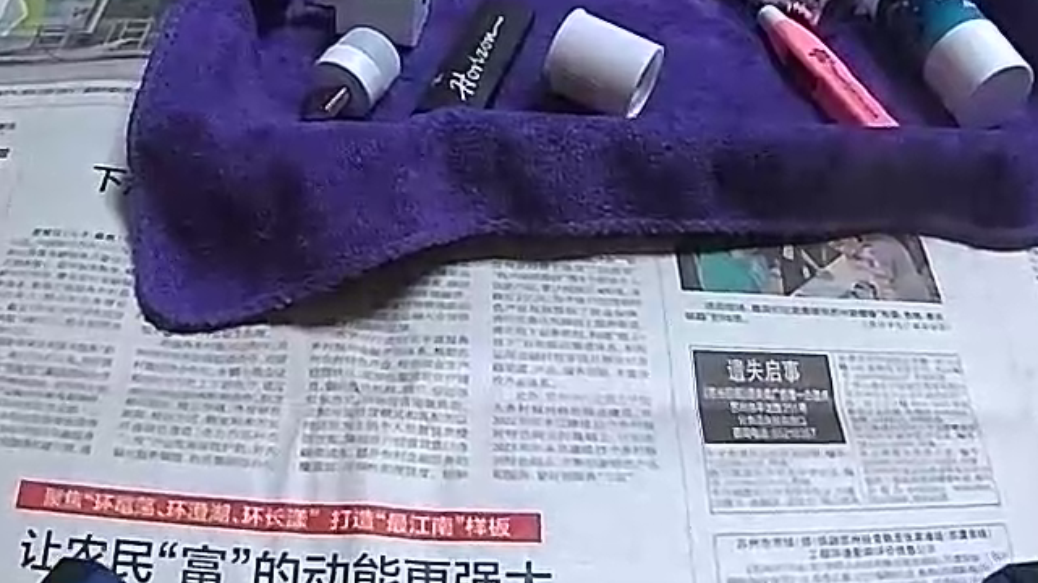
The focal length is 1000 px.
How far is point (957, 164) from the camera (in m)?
0.29
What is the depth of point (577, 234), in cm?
29.6
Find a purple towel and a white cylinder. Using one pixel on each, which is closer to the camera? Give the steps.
Purple towel: at (259, 208), depth: about 25.4 cm
White cylinder: at (601, 68), depth: about 30.5 cm
Comparison: 25.4 < 30.5
Answer: purple towel
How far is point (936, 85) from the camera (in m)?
0.34
